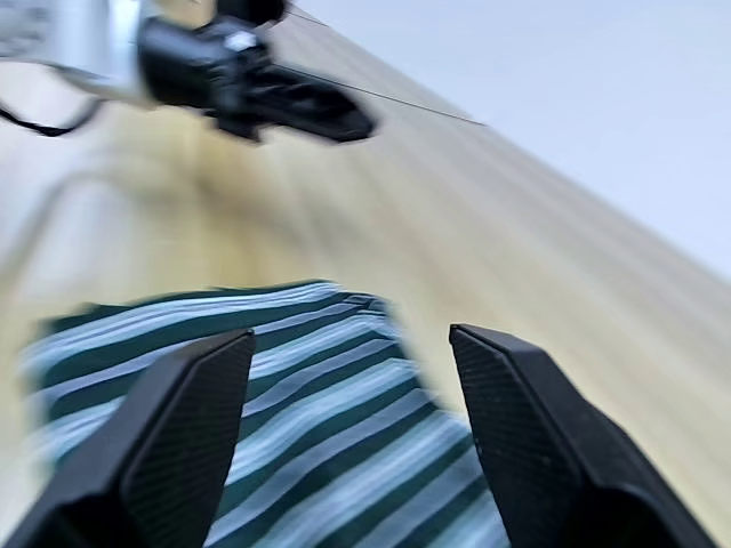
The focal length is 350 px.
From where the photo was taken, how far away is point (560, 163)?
63.8 centimetres

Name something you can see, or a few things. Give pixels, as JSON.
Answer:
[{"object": "striped cloth", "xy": [298, 412]}]

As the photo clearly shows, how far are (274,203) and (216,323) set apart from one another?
6.04 inches

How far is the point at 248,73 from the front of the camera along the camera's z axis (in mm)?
214

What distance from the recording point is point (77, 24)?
19.5 cm

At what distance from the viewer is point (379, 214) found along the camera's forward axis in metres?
0.358

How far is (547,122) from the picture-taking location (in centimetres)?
63.3

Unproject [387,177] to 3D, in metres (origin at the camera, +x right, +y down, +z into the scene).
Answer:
(0.027, -0.142, 0.426)

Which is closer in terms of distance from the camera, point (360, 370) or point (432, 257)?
point (360, 370)

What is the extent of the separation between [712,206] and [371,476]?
24.94 inches

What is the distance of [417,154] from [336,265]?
319mm

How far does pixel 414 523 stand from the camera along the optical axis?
0.155m

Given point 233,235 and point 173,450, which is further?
point 233,235

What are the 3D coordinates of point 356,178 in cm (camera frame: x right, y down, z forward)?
(-1.0, -13.1, 39.9)

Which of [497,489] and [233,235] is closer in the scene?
[497,489]

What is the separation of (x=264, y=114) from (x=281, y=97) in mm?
16

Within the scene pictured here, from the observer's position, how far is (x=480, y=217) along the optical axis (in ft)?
1.373

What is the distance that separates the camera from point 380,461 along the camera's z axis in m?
0.169
